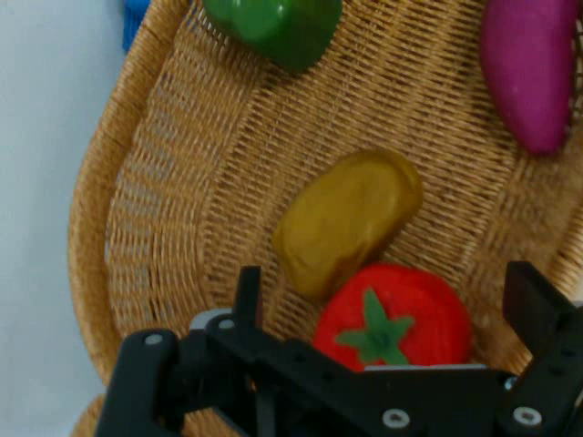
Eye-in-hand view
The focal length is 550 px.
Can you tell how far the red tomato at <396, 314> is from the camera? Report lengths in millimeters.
Approx. 247 millimeters
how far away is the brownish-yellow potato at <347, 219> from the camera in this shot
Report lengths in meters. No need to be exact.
Approx. 0.28 meters
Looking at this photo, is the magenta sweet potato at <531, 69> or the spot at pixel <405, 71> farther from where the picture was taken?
The spot at pixel <405, 71>
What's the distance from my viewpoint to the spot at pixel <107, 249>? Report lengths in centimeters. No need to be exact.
Approx. 34 centimeters
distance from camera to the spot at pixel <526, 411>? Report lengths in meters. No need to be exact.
Approx. 0.10 meters
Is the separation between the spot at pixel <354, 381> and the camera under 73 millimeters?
No
